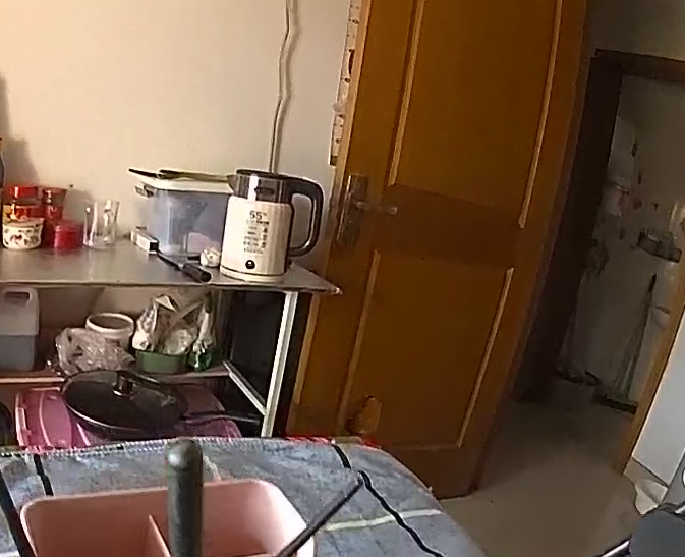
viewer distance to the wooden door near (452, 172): 170cm
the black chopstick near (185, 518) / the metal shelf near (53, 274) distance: 124cm
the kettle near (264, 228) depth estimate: 135cm
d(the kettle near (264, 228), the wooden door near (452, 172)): 61cm
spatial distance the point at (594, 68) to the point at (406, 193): 210cm
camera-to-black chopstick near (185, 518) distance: 9cm
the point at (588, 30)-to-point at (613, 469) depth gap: 99cm
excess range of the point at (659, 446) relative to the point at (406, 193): 102cm
